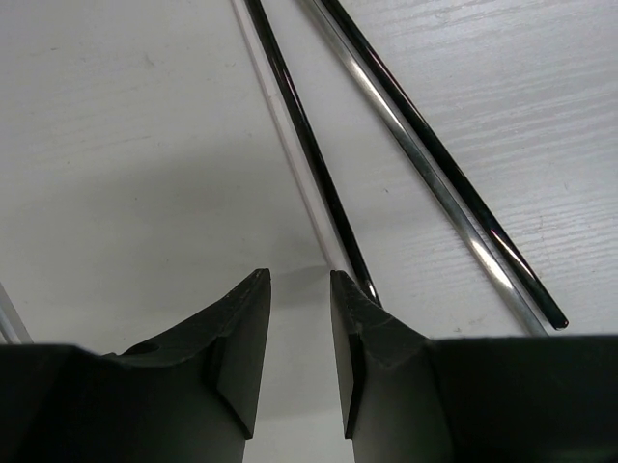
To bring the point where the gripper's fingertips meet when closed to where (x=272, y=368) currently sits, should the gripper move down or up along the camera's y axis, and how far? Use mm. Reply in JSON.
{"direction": "down", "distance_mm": 47}

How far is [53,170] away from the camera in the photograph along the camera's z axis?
0.154 meters

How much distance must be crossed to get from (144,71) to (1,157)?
2.87 inches

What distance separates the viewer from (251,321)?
4.61 inches

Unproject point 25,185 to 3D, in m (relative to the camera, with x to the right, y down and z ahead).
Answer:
(-0.120, -0.022, 0.157)

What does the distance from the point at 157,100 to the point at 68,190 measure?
2.21 inches

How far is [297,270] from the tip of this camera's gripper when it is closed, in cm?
1.2

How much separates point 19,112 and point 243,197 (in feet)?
0.308

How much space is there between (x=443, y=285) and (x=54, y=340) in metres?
0.185

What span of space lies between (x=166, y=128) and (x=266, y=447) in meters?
0.164

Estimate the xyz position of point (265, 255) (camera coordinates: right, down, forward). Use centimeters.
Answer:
(-2.0, 0.8, 16.1)

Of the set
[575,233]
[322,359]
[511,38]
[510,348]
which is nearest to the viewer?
[510,348]

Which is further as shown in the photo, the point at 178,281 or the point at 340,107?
the point at 178,281

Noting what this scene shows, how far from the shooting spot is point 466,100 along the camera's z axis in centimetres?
13.5

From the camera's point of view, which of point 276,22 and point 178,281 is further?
point 178,281

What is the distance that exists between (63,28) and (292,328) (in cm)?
14.8

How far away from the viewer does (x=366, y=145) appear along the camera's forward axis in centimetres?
14.3

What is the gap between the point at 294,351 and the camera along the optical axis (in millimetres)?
176

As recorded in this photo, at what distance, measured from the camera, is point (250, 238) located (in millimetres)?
158

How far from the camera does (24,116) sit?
14.8cm

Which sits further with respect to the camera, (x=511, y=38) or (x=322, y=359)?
(x=322, y=359)

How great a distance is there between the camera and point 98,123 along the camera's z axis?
14.7 centimetres

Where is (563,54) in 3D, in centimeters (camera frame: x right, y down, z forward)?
(8.6, -6.3, 12.8)

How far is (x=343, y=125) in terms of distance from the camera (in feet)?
0.463

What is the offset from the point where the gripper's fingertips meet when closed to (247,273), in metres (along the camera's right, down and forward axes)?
(-0.022, 0.000, 0.014)

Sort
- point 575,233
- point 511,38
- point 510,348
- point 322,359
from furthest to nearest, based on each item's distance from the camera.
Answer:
point 322,359
point 575,233
point 511,38
point 510,348

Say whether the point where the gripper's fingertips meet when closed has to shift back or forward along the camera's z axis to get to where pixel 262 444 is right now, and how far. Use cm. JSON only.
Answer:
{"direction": "forward", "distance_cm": 4.7}
